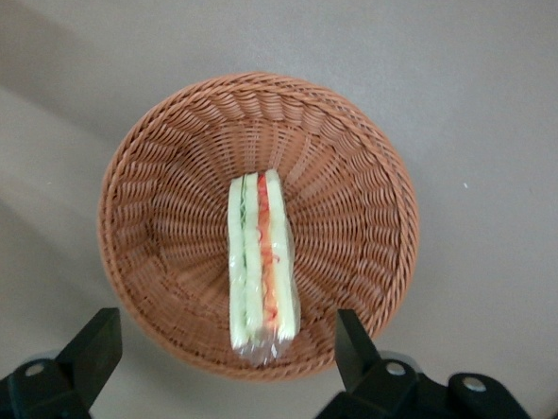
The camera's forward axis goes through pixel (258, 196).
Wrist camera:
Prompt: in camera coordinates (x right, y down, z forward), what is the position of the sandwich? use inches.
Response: (0.1, 2.1, 11.7)

